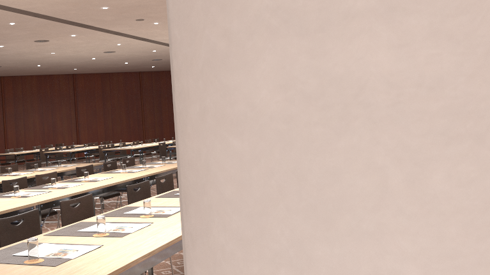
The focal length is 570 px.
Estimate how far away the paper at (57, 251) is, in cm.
311.7
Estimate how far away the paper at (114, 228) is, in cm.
370.0
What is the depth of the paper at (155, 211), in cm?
429.9
